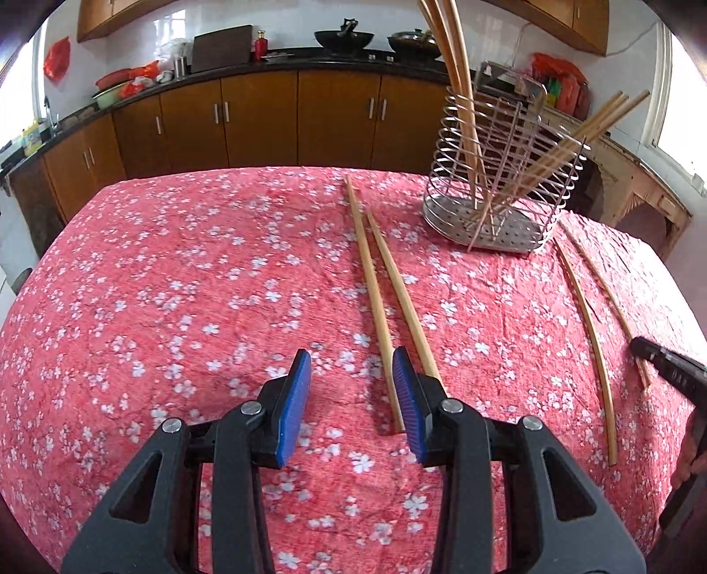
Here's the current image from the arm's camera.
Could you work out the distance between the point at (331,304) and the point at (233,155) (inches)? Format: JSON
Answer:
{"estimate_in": 54.2}
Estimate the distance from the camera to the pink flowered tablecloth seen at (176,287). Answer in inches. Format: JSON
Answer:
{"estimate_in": 6.8}
